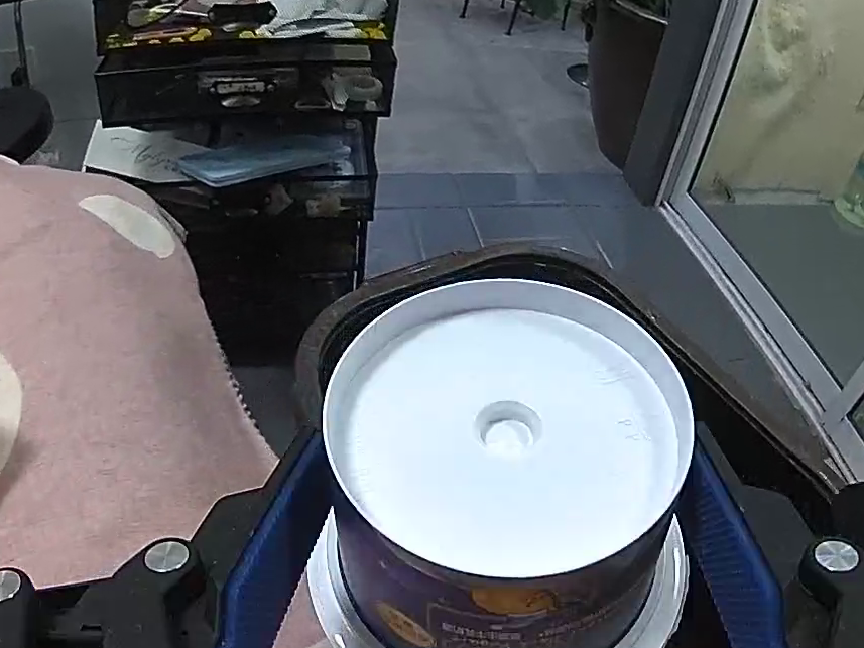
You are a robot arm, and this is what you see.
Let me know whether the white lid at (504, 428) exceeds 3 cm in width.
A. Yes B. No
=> A
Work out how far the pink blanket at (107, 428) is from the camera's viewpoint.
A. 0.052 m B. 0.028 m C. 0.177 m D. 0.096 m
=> C
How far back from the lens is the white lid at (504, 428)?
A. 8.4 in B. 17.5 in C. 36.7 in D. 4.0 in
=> D
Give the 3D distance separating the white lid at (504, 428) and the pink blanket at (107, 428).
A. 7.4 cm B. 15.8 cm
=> B
